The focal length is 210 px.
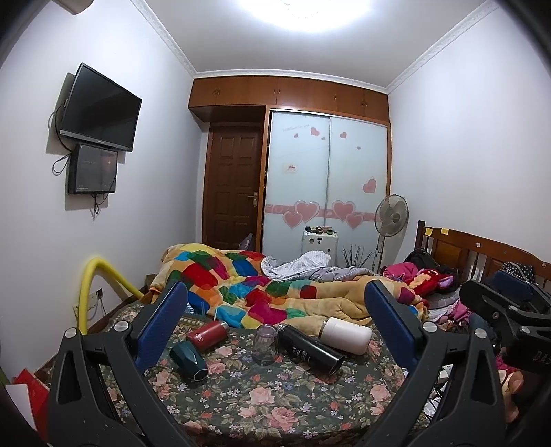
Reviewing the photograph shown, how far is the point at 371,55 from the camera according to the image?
1.501 metres

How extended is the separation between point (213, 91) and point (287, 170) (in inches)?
55.00

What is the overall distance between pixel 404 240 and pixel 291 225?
1.282m

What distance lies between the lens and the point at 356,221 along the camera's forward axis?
237.5cm

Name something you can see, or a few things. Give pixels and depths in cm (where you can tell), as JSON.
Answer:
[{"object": "small clear purplish glass cup", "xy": [265, 345]}, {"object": "black cylindrical flask", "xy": [310, 349], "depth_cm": 44.3}, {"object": "flowered bedspread", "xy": [262, 399], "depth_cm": 33.4}, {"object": "red flask", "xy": [207, 335], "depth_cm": 48.1}]

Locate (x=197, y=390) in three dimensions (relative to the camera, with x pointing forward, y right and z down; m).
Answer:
(0.333, -0.173, 0.374)

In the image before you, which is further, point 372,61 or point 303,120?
point 303,120

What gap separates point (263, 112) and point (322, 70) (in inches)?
36.68

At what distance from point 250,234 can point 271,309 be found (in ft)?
6.749

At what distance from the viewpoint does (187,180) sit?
2613mm

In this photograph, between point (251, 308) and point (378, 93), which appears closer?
point (251, 308)

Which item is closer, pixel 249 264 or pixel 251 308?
pixel 251 308

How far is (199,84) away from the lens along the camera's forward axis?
2.204 metres

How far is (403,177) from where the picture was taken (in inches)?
79.11

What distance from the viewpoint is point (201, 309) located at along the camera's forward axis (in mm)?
763

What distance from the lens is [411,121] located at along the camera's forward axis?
1.733 m

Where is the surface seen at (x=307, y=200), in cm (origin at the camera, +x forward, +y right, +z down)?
(238.7, 35.6, -24.5)

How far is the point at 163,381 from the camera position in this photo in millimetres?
365
